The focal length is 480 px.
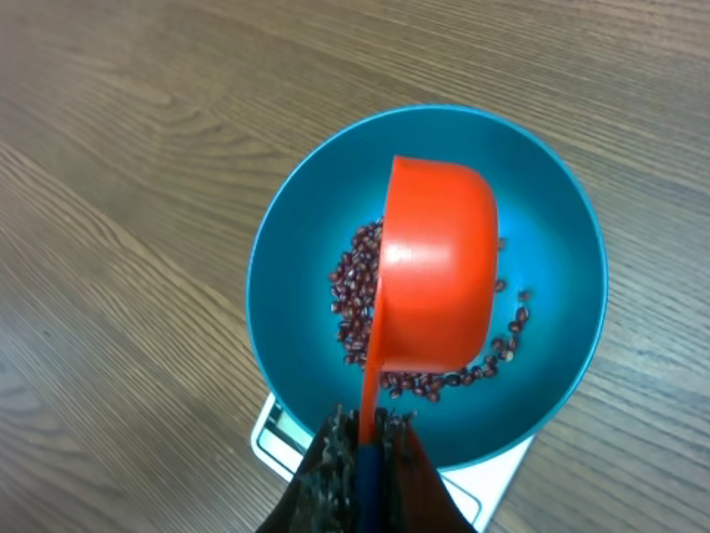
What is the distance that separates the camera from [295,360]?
9.95 inches

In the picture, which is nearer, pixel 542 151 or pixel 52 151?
pixel 542 151

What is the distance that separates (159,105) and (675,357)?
448 mm

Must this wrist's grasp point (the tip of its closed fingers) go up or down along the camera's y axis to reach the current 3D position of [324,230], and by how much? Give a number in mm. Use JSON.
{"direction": "up", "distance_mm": 55}

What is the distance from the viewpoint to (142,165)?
436 millimetres

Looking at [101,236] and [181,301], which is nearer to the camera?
[181,301]

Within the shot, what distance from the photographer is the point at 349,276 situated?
0.938 feet

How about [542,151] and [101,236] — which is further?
[101,236]

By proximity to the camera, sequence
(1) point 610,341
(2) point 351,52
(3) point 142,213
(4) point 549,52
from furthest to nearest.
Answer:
(3) point 142,213
(2) point 351,52
(4) point 549,52
(1) point 610,341

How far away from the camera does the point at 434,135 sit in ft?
0.79

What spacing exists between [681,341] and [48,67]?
0.62m

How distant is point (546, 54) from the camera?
0.32 metres

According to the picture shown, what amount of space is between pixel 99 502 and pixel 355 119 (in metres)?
0.35

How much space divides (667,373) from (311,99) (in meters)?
0.31

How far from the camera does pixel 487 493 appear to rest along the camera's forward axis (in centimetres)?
25.6

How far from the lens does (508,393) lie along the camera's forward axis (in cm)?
24.0

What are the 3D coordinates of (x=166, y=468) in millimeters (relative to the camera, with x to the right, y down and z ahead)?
(-138, 148, 359)

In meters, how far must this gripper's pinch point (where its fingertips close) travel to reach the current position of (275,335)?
0.16

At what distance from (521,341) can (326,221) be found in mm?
127

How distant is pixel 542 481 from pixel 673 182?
19.1 centimetres

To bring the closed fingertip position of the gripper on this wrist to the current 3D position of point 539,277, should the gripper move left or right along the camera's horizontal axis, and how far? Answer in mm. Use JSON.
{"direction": "right", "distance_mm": 93}

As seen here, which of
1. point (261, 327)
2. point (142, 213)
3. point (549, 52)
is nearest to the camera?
point (261, 327)

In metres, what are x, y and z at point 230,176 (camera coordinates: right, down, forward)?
(-0.101, -0.073, 0.396)

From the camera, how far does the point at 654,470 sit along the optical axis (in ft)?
0.81

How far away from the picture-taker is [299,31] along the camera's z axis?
40.3 cm

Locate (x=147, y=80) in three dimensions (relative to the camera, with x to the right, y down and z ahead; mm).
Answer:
(-194, -174, 457)

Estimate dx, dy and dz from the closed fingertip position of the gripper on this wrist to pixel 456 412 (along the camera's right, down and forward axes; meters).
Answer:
(0.048, 0.041, 0.152)
